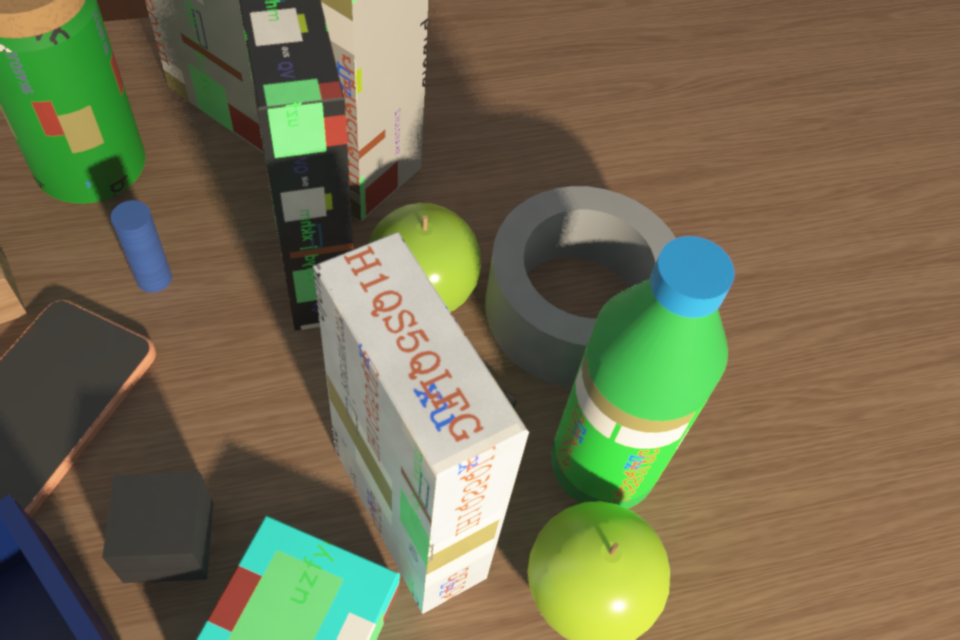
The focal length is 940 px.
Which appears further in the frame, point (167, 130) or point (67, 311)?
point (167, 130)

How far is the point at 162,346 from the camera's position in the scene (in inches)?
21.10

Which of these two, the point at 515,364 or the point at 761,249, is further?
the point at 761,249

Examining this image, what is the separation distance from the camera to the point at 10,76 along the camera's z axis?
490 millimetres

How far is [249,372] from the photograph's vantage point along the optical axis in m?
0.531

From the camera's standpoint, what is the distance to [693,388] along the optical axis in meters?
0.394

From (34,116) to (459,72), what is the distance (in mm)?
286

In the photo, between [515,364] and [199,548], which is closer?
[199,548]

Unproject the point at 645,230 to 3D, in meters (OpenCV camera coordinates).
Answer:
(0.097, -0.052, 0.548)

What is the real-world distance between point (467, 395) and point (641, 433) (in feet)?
0.384

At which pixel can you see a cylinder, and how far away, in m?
(141, 245), 0.517 m

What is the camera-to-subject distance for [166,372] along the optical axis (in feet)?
1.730

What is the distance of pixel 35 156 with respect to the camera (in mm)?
545

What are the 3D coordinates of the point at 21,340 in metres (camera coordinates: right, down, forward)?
(-0.255, 0.011, 0.521)

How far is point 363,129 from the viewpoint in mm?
530

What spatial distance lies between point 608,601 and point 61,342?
0.328 metres

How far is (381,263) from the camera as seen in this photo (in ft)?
1.199

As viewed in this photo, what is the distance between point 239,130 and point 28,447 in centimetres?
24.2
